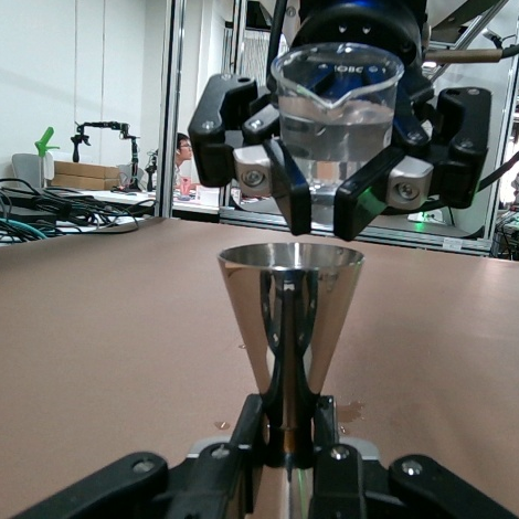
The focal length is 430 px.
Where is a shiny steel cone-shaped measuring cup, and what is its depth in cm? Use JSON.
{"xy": [289, 289], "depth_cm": 11.4}
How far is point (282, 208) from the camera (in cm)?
20.9
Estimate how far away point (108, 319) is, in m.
0.43
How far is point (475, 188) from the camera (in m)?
0.21
